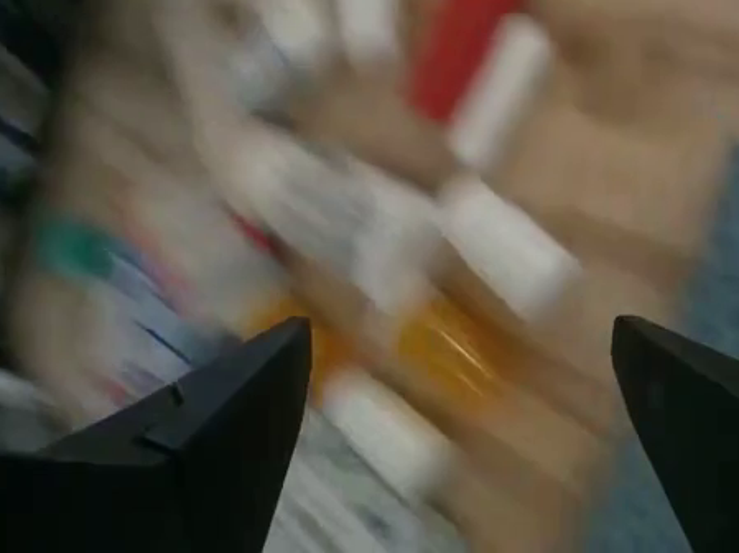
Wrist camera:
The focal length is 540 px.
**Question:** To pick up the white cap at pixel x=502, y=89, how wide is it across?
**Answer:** 0.032 m.

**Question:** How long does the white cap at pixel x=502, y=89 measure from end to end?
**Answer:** 0.084 m.

